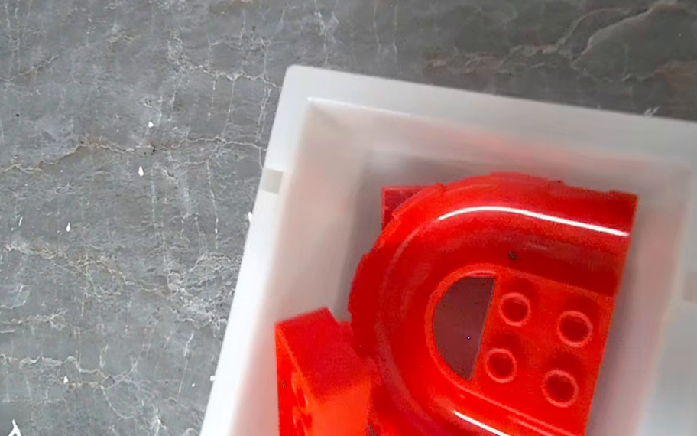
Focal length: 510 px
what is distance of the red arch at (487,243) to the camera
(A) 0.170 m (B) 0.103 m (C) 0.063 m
A

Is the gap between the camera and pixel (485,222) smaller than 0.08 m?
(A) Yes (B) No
B

